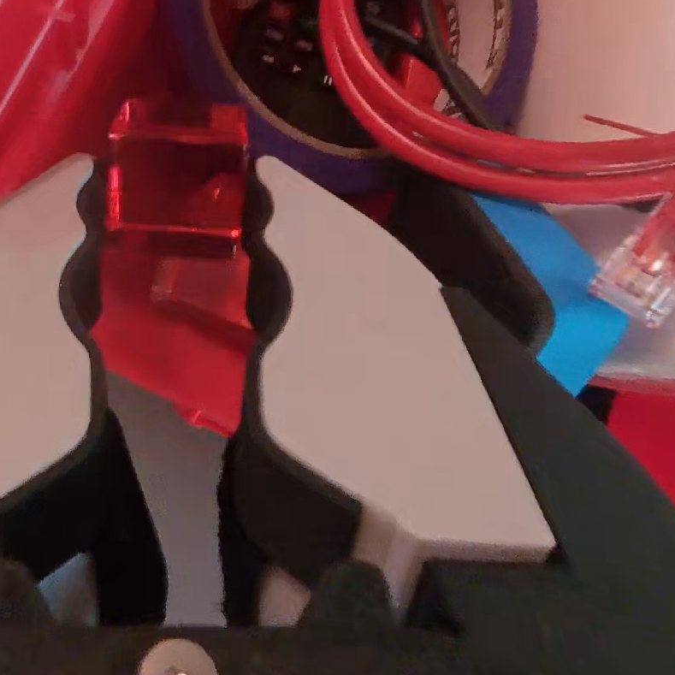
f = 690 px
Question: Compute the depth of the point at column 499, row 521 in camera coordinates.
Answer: Approx. 7.5 cm.

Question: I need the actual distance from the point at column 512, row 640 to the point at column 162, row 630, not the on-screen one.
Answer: Approx. 2.9 cm.

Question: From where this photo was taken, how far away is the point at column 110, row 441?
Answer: Approx. 18.8 cm.

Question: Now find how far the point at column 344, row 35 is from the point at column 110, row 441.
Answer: Approx. 12.2 cm.

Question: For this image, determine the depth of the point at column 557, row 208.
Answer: Approx. 16.3 cm.

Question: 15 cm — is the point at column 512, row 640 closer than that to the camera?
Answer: Yes.

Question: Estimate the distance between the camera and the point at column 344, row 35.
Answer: Approx. 14.8 cm.

